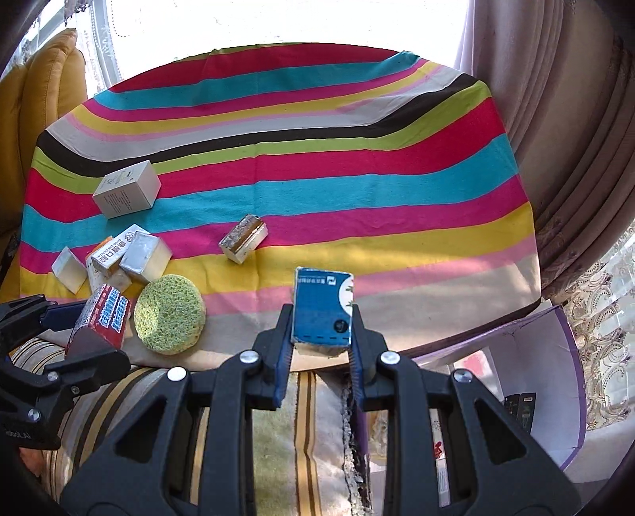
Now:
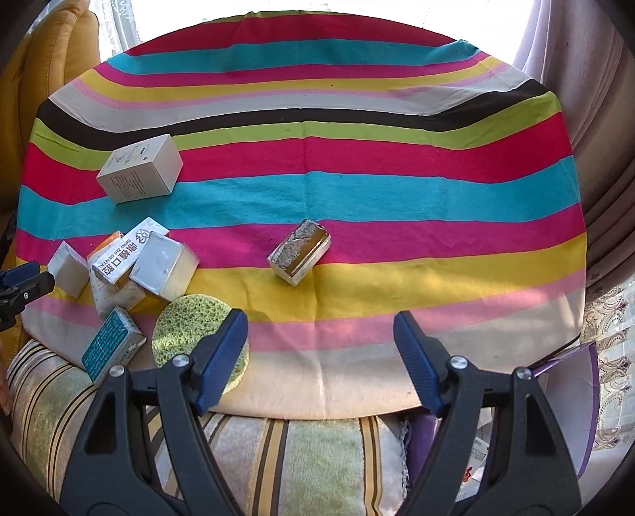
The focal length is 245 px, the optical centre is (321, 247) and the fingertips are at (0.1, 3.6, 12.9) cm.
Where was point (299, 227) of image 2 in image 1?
[242, 220]
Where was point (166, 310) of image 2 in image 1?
[146, 288]
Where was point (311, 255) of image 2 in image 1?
[250, 238]
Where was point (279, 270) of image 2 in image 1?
[227, 251]
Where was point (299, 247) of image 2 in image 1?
[240, 233]
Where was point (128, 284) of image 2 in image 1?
[118, 272]
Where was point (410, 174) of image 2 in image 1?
[344, 175]
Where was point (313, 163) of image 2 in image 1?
[261, 175]
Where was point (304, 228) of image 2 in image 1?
[246, 220]
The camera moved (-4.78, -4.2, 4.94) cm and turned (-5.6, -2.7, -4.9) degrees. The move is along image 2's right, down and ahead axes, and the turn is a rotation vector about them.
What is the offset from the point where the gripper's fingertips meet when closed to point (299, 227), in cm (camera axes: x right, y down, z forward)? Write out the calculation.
Same point in image 1: (242, 220)
Lens distortion: too large to triangulate
Depth by eye ≈ 19.0 cm
Right of the camera = (x - centre x) × depth / focal length = (299 - 321) × 19.0 / 245 = -1.7 cm
Down from the camera = (y - centre y) × depth / focal length = (227 - 247) × 19.0 / 245 = -1.6 cm
From the fingertips = (right, down, depth) - fingertips = (-1.7, -1.6, 19.0) - (0.1, 3.6, 12.9) = (-1.8, -5.2, 6.1) cm
Between the fingers? no
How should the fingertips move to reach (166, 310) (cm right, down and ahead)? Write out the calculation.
Same point in image 1: (146, 288)
Lens distortion: too large to triangulate
Depth by eye ≈ 15.7 cm
Right of the camera ≈ -11.9 cm
Down from the camera ≈ 4.9 cm
From the fingertips = (right, down, depth) - fingertips = (-11.9, 4.9, 15.7) - (0.1, 3.6, 12.9) = (-12.0, 1.3, 2.8) cm
Between the fingers? no
